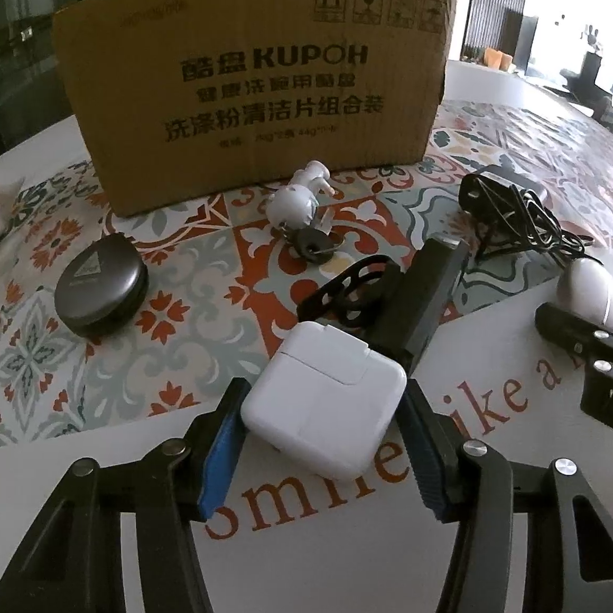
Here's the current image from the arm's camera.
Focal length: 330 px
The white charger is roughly 4.3cm across.
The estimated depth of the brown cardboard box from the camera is 13.4cm.
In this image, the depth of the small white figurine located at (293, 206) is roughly 16.1cm.
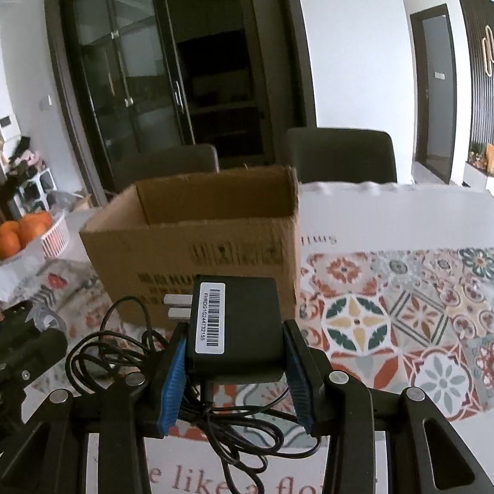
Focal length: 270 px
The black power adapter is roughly 4.0cm across.
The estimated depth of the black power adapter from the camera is 11.0cm.
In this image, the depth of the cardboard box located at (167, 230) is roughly 22.7cm.
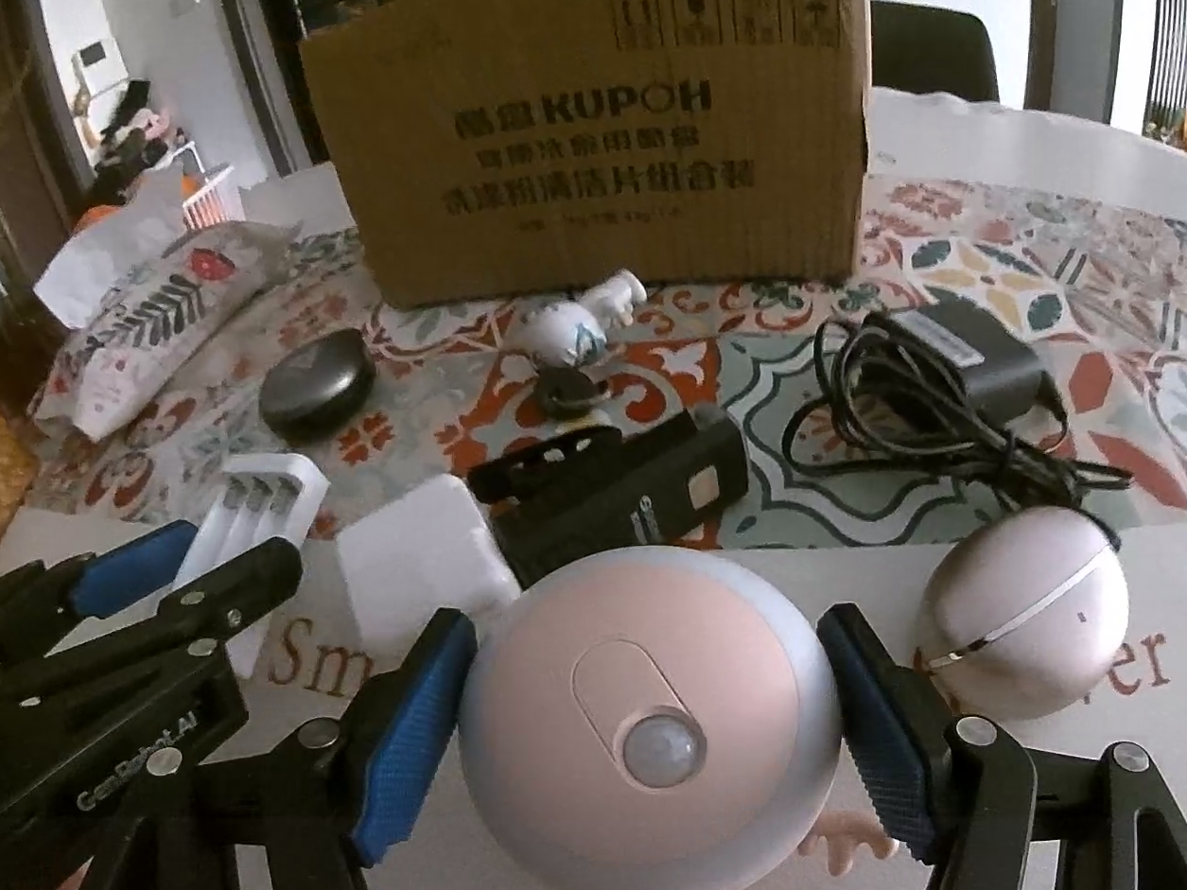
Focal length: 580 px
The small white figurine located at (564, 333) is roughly 2.5cm across.
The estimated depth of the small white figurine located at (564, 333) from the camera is 20.8cm.
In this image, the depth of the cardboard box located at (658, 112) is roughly 18.7cm.
